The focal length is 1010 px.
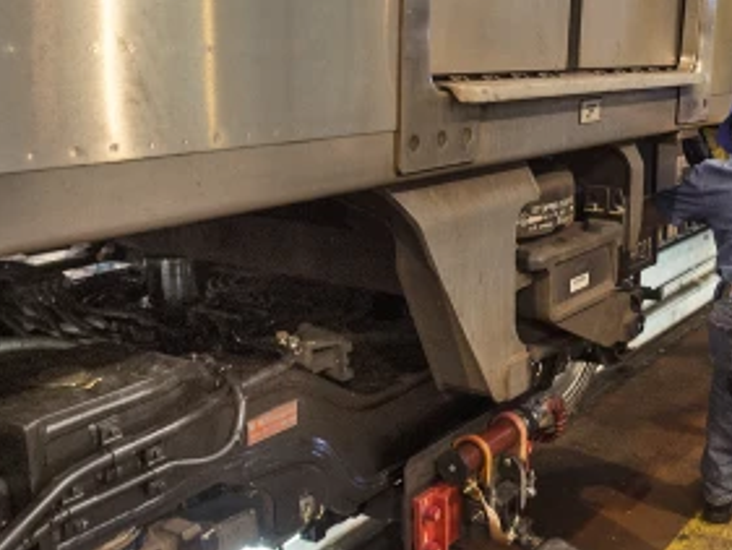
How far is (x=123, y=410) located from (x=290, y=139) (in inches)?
22.9

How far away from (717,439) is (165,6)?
2.49 m

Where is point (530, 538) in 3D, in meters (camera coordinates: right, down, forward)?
(0.50, 0.79, 3.03)

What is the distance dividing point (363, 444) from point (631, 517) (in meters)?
1.32

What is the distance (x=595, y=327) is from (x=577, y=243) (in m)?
0.37

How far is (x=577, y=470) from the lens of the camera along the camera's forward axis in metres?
3.85

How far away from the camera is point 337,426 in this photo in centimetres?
256

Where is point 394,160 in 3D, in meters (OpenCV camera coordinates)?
(0.07, -0.23, 2.04)

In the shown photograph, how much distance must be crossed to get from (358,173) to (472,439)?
1.08m

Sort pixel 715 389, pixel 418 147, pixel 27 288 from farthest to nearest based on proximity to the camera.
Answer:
pixel 715 389
pixel 27 288
pixel 418 147

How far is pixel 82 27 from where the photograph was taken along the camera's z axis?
4.90 ft

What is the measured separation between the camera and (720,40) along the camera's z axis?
3.38 m

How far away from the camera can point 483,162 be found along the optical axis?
2.29 m

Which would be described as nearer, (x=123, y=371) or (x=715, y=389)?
(x=123, y=371)

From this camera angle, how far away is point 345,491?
8.61 feet

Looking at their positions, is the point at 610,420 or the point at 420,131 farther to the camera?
the point at 610,420

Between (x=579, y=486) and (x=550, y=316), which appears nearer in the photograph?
(x=550, y=316)

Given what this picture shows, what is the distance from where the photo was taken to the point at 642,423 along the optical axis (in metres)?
4.22

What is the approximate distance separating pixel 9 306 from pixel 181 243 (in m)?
0.40

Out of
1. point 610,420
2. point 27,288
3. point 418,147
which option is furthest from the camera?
point 610,420

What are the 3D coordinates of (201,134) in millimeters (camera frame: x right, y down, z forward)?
(-240, -220, 1666)

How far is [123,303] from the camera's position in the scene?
300cm

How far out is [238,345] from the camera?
257cm
